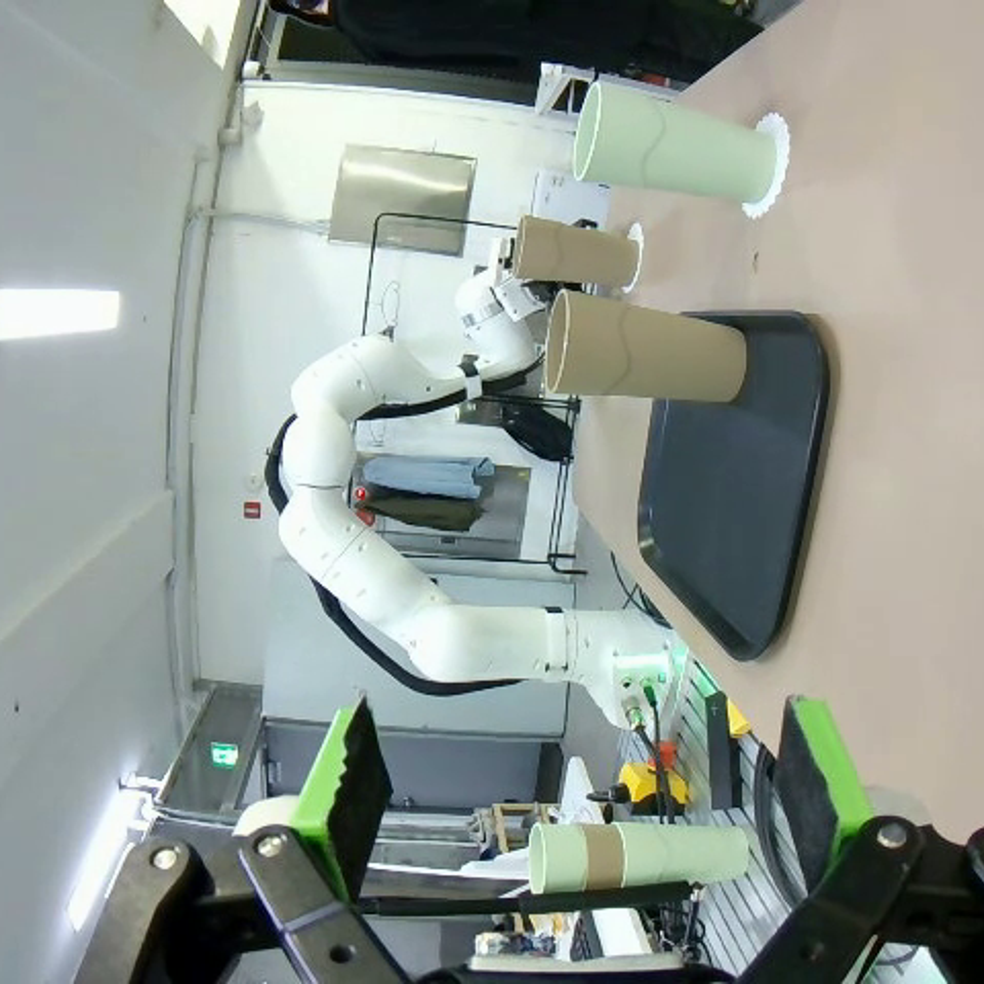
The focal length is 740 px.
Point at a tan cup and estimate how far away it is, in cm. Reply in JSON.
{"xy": [609, 347], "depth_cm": 56.3}
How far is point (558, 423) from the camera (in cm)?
430.1
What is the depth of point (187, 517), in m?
4.060
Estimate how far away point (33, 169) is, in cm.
197.0
